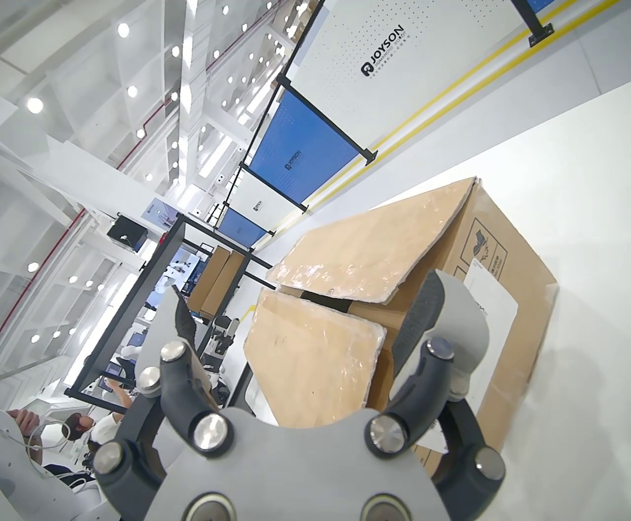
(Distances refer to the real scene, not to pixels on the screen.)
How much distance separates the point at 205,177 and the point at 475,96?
228.14 inches

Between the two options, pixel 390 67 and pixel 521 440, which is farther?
pixel 390 67

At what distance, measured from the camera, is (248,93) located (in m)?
5.712

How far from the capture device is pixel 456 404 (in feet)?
0.262

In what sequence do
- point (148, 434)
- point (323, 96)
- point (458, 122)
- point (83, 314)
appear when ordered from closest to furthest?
point (148, 434)
point (458, 122)
point (323, 96)
point (83, 314)

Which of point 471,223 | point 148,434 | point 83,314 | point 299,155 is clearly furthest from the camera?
point 83,314

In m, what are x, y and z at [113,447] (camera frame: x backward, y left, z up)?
(-0.062, 0.052, -0.049)

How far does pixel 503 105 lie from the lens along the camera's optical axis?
1228 millimetres

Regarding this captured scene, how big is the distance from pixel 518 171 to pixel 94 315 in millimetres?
6785

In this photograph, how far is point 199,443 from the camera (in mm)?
52

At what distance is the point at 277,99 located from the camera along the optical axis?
2.161 m

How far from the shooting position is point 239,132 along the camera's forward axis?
18.670 feet

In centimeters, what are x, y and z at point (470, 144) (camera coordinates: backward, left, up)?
(-131.3, -96.7, 70.7)

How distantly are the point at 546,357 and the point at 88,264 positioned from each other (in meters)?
6.600

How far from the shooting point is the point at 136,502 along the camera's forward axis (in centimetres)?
5.4

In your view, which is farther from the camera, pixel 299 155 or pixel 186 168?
pixel 186 168

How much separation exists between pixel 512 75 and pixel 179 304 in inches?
82.88

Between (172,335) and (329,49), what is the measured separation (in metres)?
2.323

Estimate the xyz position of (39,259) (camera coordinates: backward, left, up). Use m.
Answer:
(-3.903, 4.635, 0.123)

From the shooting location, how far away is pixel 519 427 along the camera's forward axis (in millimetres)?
200

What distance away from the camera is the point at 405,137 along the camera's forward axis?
6.619 ft

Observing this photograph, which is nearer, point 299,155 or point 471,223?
point 471,223

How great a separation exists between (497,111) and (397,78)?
0.852 meters
